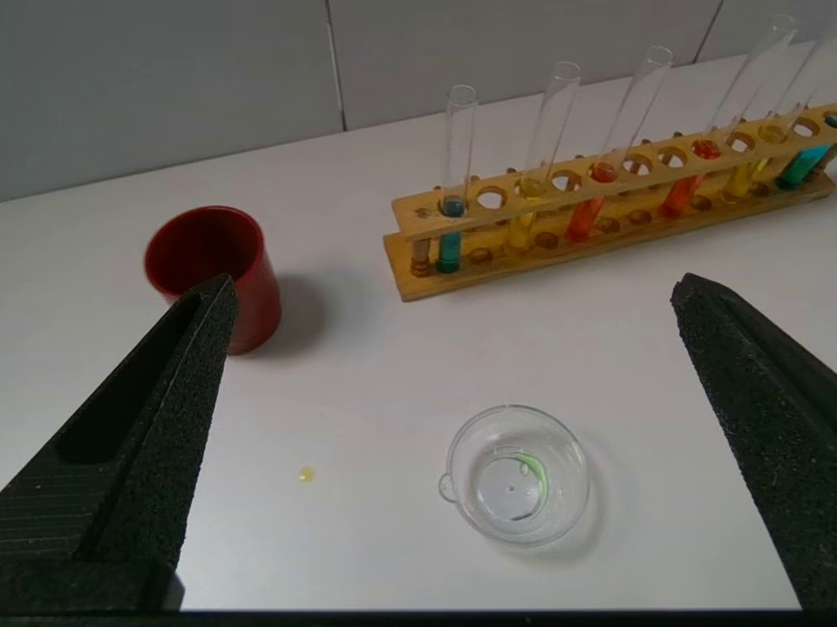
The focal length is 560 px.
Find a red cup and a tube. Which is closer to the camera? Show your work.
Red cup: at (209, 242), depth ≈ 42.8 cm
Tube: at (643, 88), depth ≈ 34.8 cm
Compare the depths: 34.8 < 42.8
Closer to the camera: tube
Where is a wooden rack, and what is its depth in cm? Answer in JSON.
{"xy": [628, 223], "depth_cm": 49.4}
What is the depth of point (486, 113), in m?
0.590
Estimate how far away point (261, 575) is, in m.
0.359
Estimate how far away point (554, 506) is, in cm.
37.8
